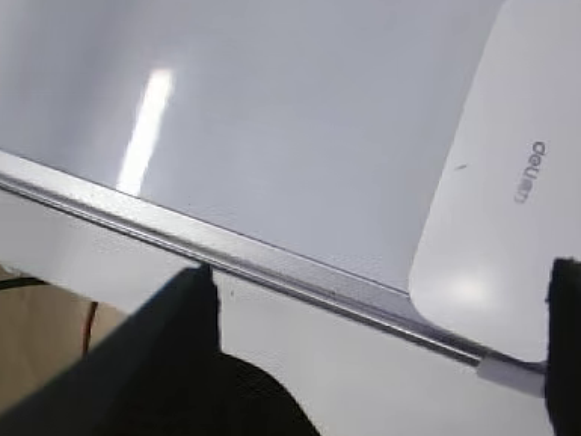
tool-frame move to the blackboard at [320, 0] ... Left: 21 mm / up: 2 mm / forward: 218 mm.
the eraser camera depth ... 254 mm.
the eraser side relative to gripper (left/right) ... Right.
